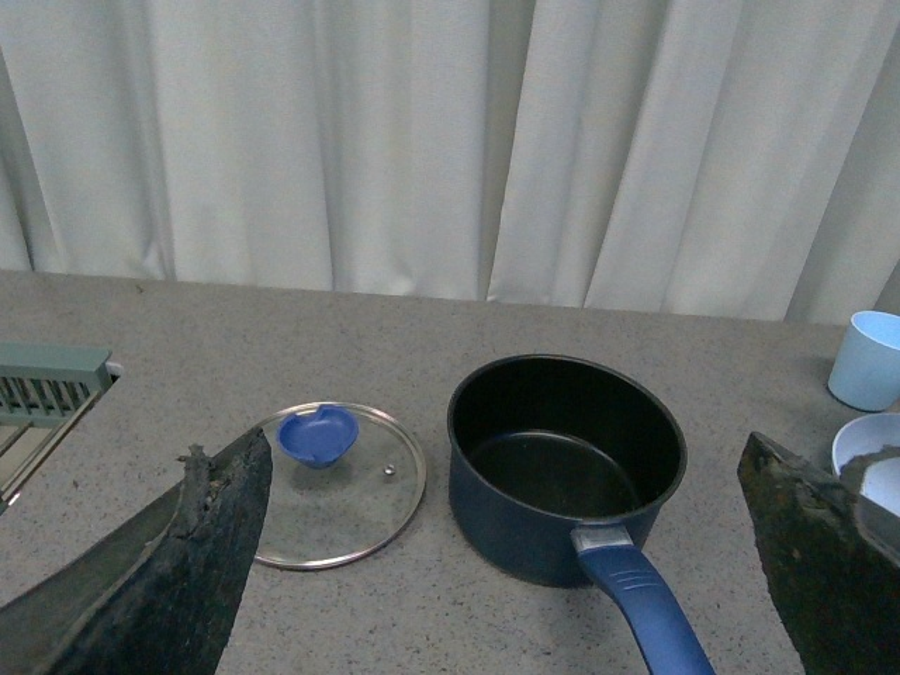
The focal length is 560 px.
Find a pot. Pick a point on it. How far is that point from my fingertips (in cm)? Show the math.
Where the fingertips would meet: at (506, 448), depth ≈ 10.2 cm
Pot: at (567, 460), depth ≈ 48.1 cm
Forward = object depth - fingertip depth = 48.1 - 10.2 = 37.9 cm
Right of the fingertips ≈ 9.1 cm
Down from the fingertips ≈ 7.9 cm
Straight-line distance = sqrt(forward^2 + right^2 + down^2) = sqrt(37.9^2 + 9.1^2 + 7.9^2) = 39.8 cm
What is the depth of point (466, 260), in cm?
68.5
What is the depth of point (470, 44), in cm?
55.1
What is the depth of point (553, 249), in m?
0.676
